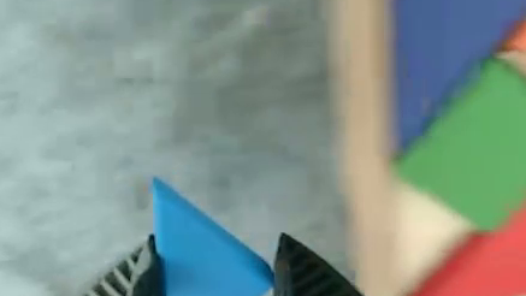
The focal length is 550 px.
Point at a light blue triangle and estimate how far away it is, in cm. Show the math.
Location: (195, 295)
Opposite edges: (163, 276), (270, 266)
Span in pixels = sqrt((270 - 163)**2 + (276 - 266)**2) = 107 px
Actual span ~ 2.3 cm
Distance from the camera = focal length * actual span / span in pixels = 550 * 2.3 / 107 = 11.8 cm
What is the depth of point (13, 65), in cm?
13.4
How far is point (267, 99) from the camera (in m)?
0.14
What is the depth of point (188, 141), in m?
0.14
